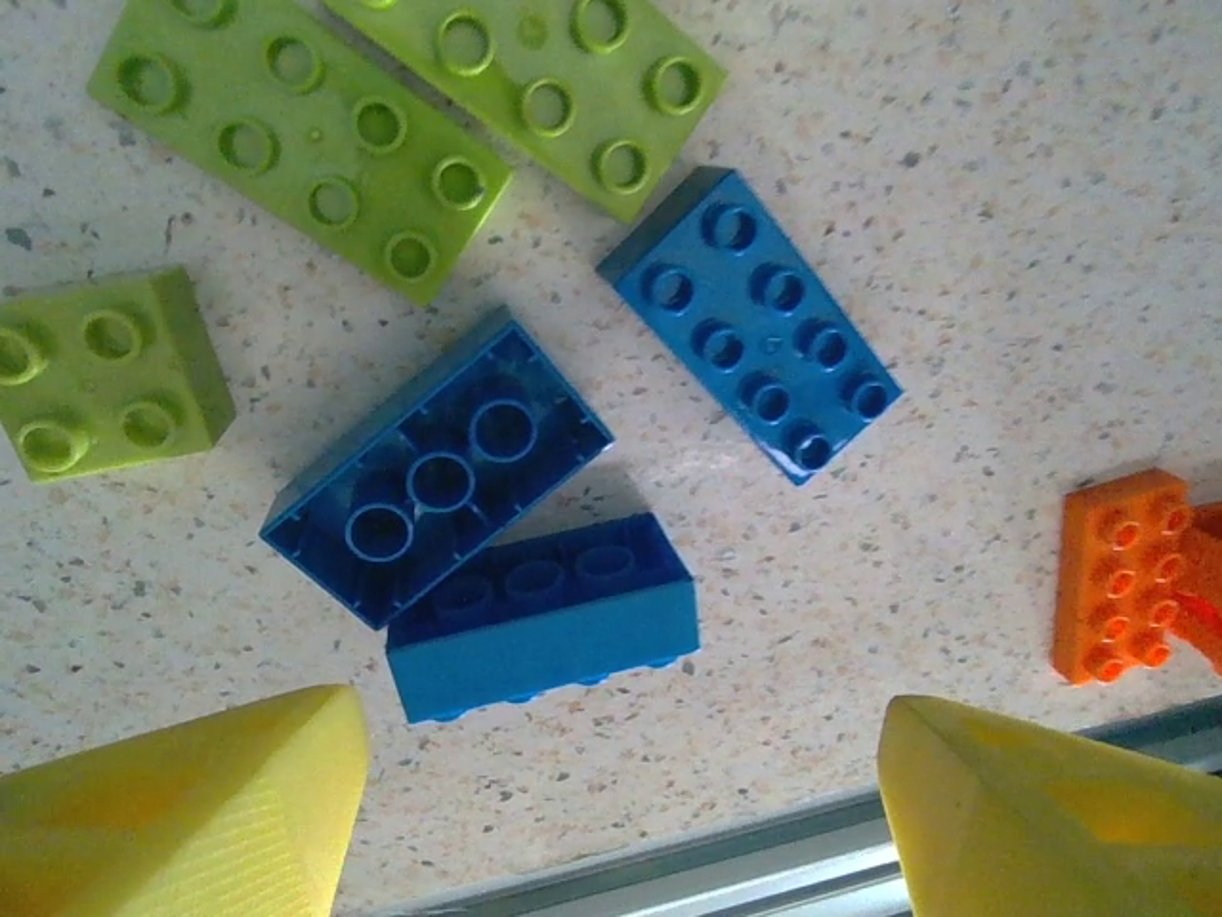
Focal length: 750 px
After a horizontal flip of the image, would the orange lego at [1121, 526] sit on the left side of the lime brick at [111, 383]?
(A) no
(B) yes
B
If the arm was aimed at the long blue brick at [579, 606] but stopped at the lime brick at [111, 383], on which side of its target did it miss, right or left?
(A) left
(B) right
A
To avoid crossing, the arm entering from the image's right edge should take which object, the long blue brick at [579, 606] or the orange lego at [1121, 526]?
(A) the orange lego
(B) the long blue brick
A
